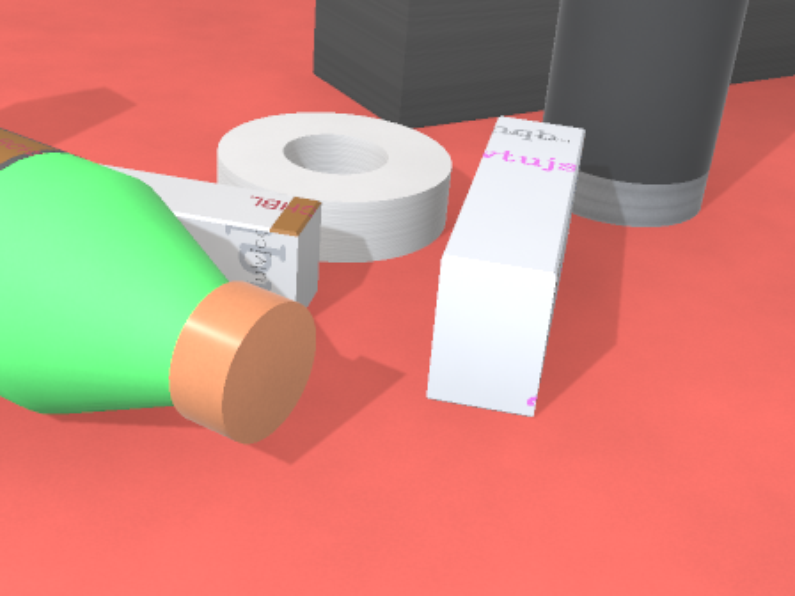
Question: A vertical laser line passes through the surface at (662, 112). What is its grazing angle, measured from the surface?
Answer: 0 degrees

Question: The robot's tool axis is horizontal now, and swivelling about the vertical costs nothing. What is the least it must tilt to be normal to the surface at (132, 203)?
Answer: 63 degrees

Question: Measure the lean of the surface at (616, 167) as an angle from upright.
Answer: 0 degrees

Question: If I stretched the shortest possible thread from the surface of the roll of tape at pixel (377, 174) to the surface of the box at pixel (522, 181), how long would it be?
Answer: 12 millimetres

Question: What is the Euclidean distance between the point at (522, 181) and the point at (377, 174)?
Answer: 60 millimetres

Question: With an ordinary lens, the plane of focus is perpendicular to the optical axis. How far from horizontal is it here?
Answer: 61 degrees

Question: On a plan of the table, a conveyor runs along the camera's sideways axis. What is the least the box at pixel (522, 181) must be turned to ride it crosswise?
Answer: 9 degrees

